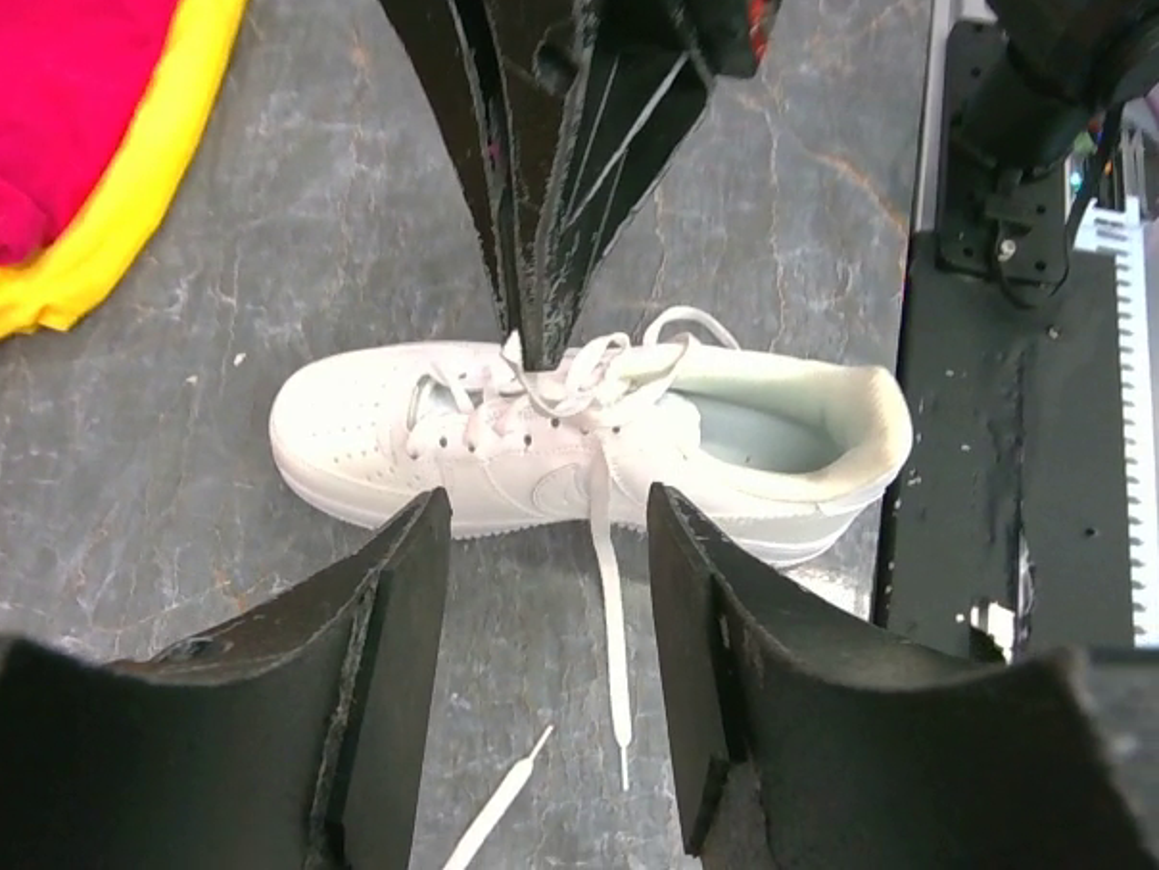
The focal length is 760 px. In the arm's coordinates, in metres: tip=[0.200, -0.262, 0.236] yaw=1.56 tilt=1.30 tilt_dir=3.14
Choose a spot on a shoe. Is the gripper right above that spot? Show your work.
Shoe: pixel (781, 446)
Where the gripper would land: (578, 646)
Gap right in the image ≈ 0.098 m
Gap up in the image ≈ 0.084 m
Image right, in the arm's axes = (cos(yaw), sin(yaw)) = (cos(1.56), sin(1.56)) = (0.011, 1.000)
Image up, in the arm's axes = (-sin(yaw), cos(yaw)) = (-1.000, 0.011)
Move = gap right * image right + gap up * image up = 0.098 * (0.011, 1.000) + 0.084 * (-1.000, 0.011) = (-0.083, 0.099) m
New position = tip + move = (0.200, -0.262) + (-0.083, 0.099) = (0.117, -0.163) m
Length of the move = sqrt((-0.083)^2 + 0.099^2) = 0.129 m
Lined up (within 0.02 m)? 0.129 >= 0.02, so no
